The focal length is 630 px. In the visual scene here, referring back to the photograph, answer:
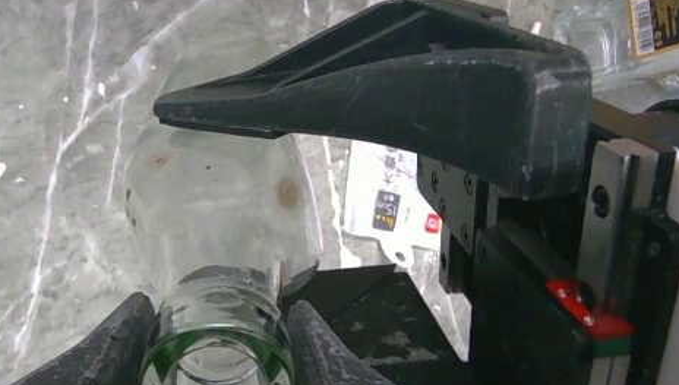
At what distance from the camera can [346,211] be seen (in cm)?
40.5

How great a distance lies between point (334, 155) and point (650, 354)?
0.962ft

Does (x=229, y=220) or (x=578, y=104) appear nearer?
(x=578, y=104)

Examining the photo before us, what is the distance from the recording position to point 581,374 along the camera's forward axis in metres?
0.12

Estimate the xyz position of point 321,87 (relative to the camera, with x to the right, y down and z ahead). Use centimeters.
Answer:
(-0.5, -2.3, 14.5)

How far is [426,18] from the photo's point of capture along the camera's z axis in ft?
0.55

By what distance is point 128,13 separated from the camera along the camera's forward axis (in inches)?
13.35

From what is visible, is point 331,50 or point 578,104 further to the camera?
point 331,50

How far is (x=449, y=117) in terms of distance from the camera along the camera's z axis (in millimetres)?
124

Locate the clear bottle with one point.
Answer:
[215, 204]

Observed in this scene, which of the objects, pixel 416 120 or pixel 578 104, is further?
pixel 416 120

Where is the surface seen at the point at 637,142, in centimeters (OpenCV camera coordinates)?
(5.3, -0.9, 12.3)

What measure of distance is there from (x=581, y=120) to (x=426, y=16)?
0.07 m

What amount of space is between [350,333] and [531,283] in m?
0.06

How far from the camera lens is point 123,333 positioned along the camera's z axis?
0.11m

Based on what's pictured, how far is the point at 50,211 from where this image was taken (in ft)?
1.00

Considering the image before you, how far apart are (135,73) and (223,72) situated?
0.05 metres

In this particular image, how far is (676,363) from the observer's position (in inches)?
4.74
